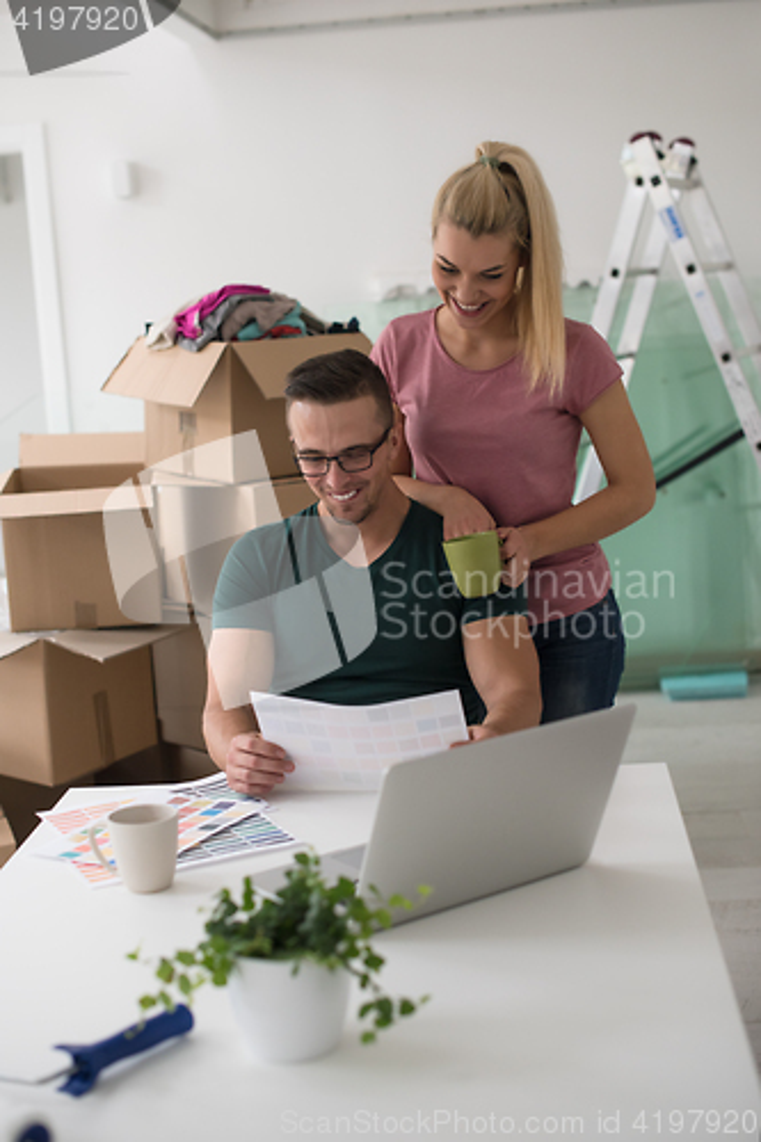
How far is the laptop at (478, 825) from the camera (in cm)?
97.0
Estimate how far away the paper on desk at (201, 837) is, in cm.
121.4
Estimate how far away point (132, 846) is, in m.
1.05
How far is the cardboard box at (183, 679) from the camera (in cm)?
260.7
